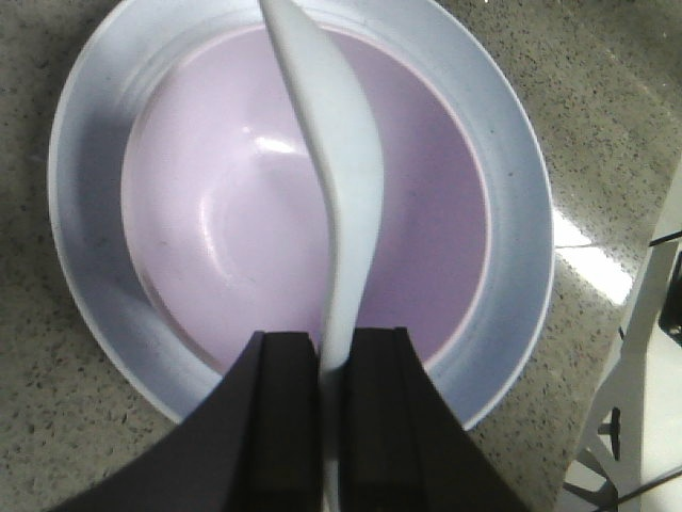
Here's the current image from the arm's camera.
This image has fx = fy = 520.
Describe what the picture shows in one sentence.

A dark gripper holds a pale spoon-like utensil above a lavender bowl on a light blue plate, which rests on a speckled grey surface with part of a white object with dark prongs at the right edge.

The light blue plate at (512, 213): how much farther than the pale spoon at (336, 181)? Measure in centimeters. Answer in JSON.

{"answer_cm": 17.7}

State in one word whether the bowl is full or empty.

Empty

